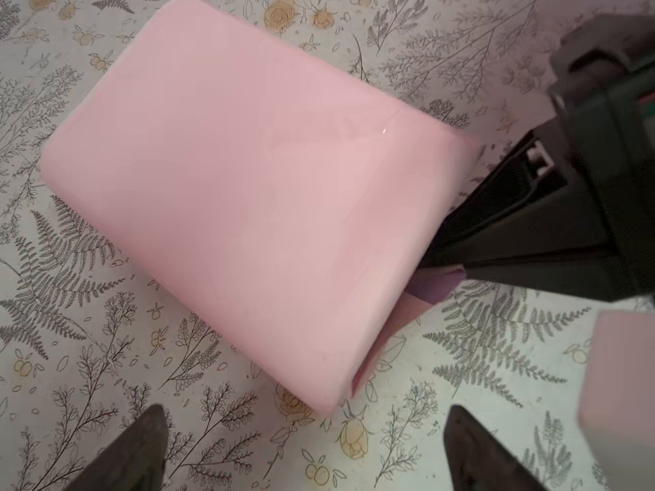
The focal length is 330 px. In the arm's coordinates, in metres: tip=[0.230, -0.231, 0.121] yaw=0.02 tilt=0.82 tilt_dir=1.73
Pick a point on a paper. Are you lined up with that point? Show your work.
Paper: at (248, 198)
Spot straight below the gripper: (318, 409)
Gap right in the image ≈ -0.029 m
Gap up in the image ≈ 0.082 m
Image right, in the arm's axes = (cos(yaw), sin(yaw)) = (cos(0.02), sin(0.02)) = (1.000, 0.020)
Image up, in the arm's axes = (-sin(yaw), cos(yaw)) = (-0.020, 1.000)
Move = gap right × image right + gap up × image up = -0.029 × (1.000, 0.020) + 0.082 × (-0.020, 1.000) = (-0.031, 0.081) m
New position = tip + move = (0.230, -0.231) + (-0.031, 0.081) = (0.199, -0.150) m
Distance to move = √((-0.031)² + 0.081²) = 0.087 m
Lined up (within 0.02 m)? 0.087 ≥ 0.02, so no
